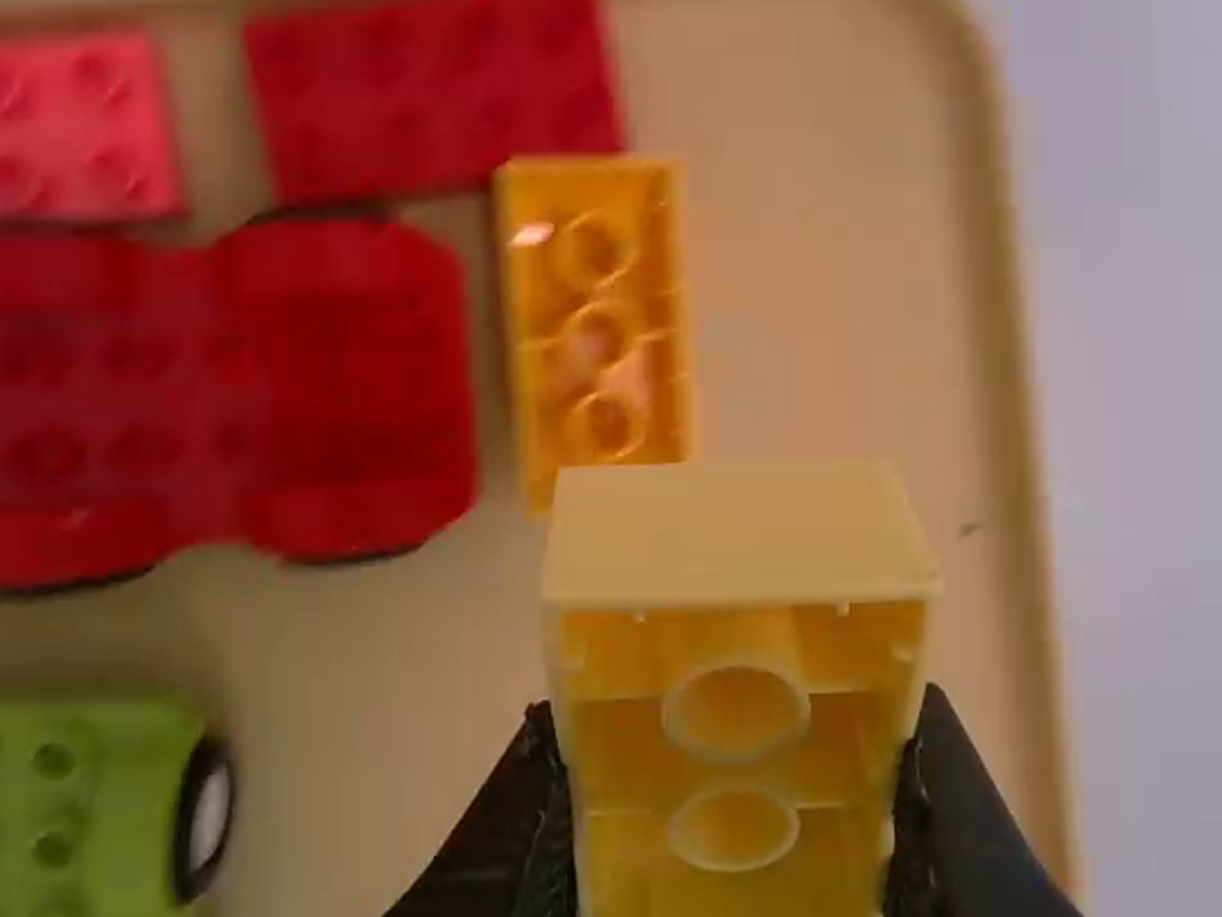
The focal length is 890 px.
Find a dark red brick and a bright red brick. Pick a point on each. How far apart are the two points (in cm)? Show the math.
Dark red brick: pixel (437, 89), depth ~ 15.7 cm
Bright red brick: pixel (41, 129), depth ~ 14.9 cm
Difference across the image ~ 6.6 cm
Depth difference = 15.7 - 14.9 = 0.8 cm
Distance = sqrt(difference across the image**2 + depth difference**2) = sqrt(6.6**2 + 0.8**2) = 6.6 cm
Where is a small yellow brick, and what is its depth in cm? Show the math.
Position in the image: (597, 333)
Edges: (507, 335), (682, 323)
Apparent span = sqrt((682 - 507)**2 + (335 - 323)**2) = 175 px
Real span ~ 3.2 cm
Distance = focal length * real span / apparent span = 890 * 3.2 / 175 = 16.3 cm
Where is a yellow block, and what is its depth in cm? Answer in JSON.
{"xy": [737, 784], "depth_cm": 7.2}
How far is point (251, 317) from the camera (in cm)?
15.2
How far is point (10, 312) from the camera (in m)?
0.145
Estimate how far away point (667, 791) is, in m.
0.077
